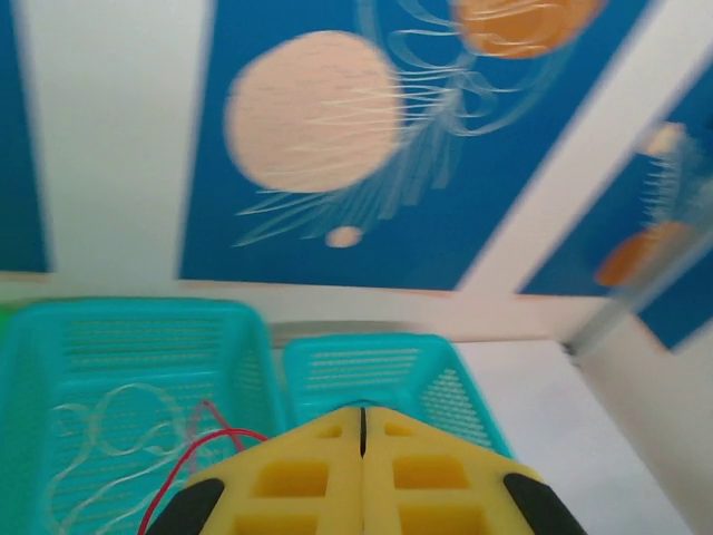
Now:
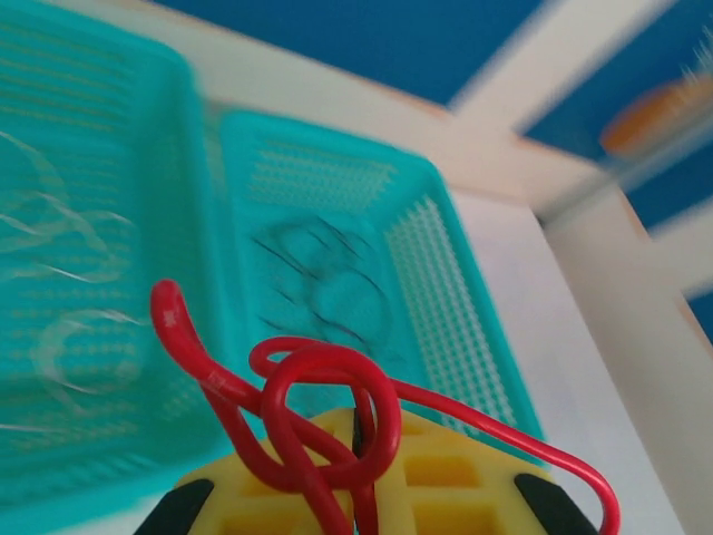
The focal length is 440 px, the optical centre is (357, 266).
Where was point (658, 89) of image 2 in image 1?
[631, 238]
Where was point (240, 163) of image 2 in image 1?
[299, 374]
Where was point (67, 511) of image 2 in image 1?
out of view
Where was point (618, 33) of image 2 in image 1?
[574, 216]
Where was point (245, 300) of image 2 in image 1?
hidden
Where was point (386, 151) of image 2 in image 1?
[407, 339]
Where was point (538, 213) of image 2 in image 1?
[567, 342]
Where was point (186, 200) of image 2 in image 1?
[265, 417]
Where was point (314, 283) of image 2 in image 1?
hidden
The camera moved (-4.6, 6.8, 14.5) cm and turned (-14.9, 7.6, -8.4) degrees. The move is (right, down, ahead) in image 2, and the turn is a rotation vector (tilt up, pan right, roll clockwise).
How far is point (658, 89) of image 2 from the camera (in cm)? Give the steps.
Same point in image 1: (631, 238)
Lens distortion: small
With the camera's turn undone = (631, 238) rotated by (14.9, -7.6, 8.4) degrees = (574, 161)
Shift in x = 574 - 658 = -84 px
Pixels from centre = 574 - 357 = 217 px
Depth = (focal length * move right - pixels from centre * move ahead) / shift = (440 * (-4.6) - 217 * 14.5) / (-84) = (-2024 - 3146.5) / (-84) = -5170.5 / (-84) = 61.6 cm
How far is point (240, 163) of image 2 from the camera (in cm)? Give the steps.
Same point in image 1: (299, 374)
Lens distortion: small
With the camera's turn undone = (299, 374) rotated by (14.9, -7.6, 8.4) degrees = (234, 245)
Shift in y = 245 - 163 = 82 px
Pixels from centre = 245 - 266 = -21 px
Depth = (focal length * move down - pixels from centre * move ahead) / shift = (440 * 6.8 - (-21) * 14.5) / 82 = (2992 - (-304.5)) / 82 = 3296.5 / 82 = 40.2 cm
